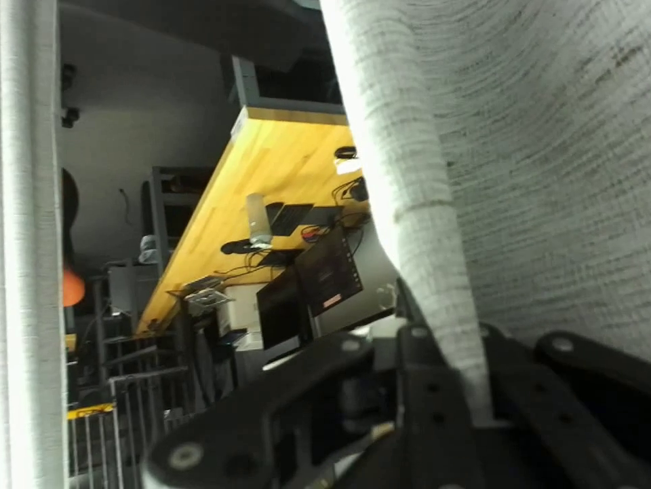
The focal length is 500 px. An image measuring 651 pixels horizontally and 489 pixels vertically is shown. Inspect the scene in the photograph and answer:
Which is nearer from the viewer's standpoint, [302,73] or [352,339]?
[352,339]

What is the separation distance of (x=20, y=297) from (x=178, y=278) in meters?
1.80

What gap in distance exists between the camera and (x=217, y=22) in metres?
0.24

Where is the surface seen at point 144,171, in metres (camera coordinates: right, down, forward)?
(-1.156, -0.467, 3.189)

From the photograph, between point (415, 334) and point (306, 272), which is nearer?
point (415, 334)

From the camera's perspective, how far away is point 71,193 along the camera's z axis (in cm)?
211.3

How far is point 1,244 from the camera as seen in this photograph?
1057mm

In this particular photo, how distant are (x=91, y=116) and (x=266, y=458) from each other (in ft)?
9.48

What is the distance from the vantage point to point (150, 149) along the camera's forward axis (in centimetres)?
296.5

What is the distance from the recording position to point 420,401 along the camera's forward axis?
9.3 cm

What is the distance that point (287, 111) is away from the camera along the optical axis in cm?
157.4

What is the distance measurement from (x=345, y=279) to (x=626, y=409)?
2.00m

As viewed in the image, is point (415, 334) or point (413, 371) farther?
point (415, 334)

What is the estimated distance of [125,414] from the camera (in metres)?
4.00

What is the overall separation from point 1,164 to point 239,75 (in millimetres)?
740

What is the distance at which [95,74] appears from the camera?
7.687ft

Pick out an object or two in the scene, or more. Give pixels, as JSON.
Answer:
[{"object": "grey pleated curtain", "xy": [575, 191]}]

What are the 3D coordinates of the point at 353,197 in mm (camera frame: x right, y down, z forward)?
(122, -201, 2151)
